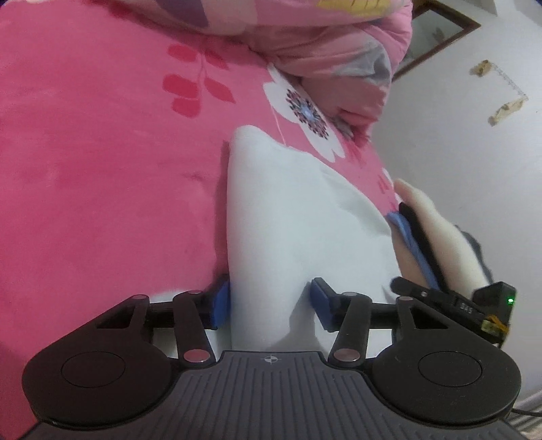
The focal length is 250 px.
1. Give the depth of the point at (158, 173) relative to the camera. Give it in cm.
14.7 cm.
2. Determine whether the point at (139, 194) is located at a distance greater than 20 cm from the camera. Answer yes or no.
No.
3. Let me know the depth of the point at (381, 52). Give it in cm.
41.2 cm.
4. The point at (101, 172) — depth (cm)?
11.5 cm.
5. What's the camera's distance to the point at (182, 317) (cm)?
8.0 cm.
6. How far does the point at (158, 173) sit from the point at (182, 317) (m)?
0.101 m.
